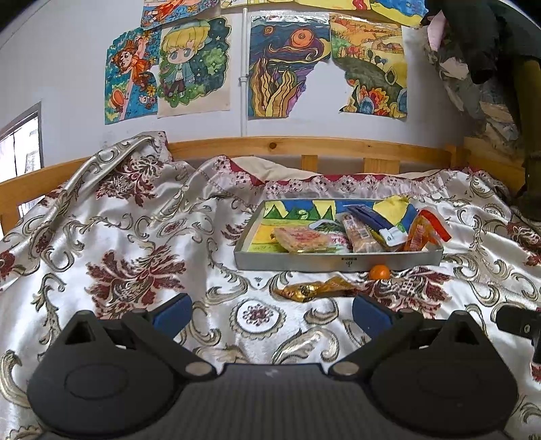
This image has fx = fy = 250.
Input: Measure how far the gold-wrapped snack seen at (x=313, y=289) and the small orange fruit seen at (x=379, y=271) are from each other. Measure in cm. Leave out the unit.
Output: 11
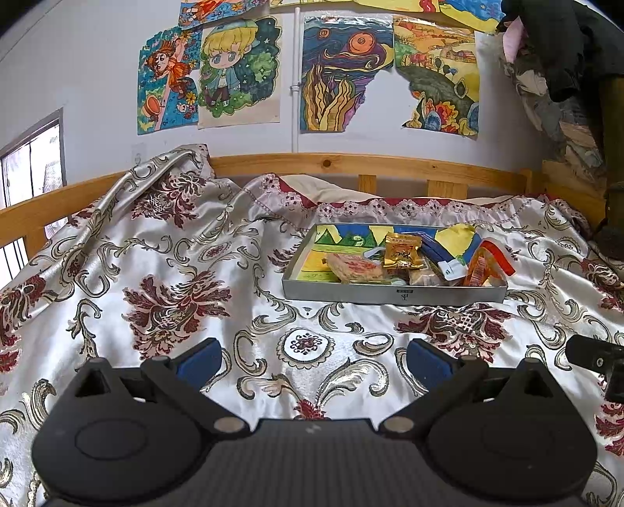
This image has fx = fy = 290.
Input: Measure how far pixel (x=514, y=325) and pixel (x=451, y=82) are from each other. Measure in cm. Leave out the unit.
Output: 72
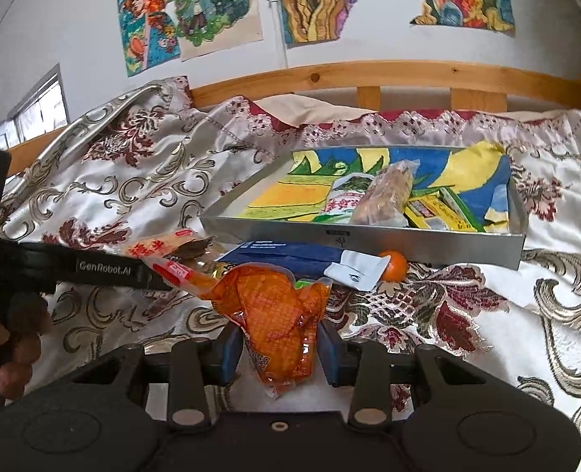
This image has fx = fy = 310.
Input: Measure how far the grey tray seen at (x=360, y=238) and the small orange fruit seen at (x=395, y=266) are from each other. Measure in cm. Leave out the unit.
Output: 4
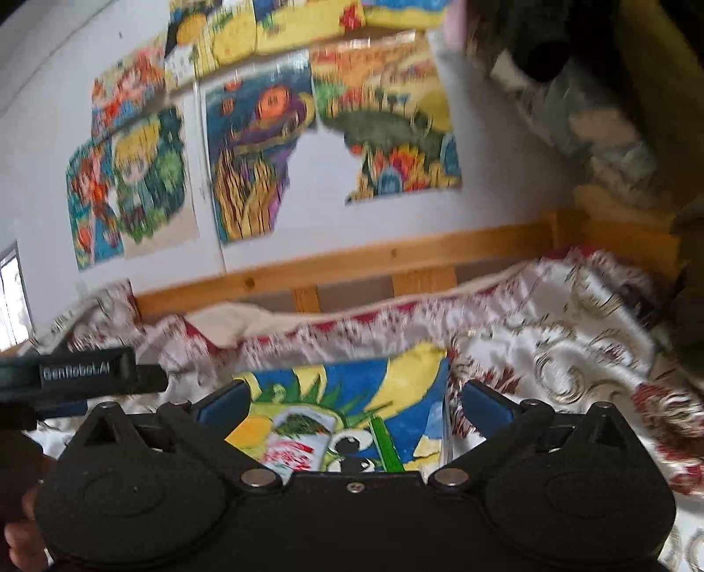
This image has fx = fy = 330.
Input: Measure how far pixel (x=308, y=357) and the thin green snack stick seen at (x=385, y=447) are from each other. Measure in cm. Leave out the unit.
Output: 24
